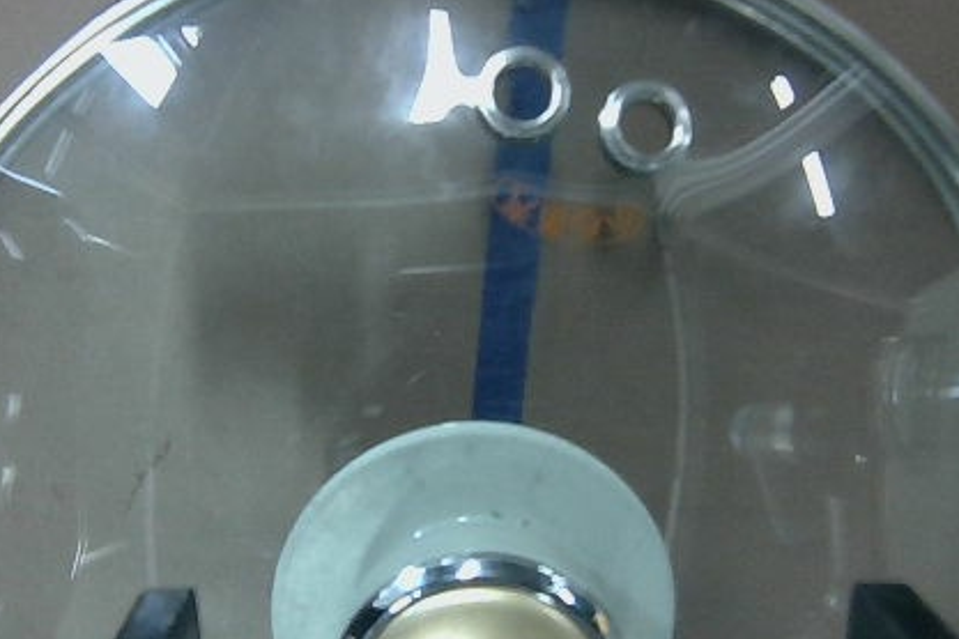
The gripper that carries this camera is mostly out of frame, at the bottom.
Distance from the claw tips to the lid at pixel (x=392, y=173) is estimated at 4 inches.
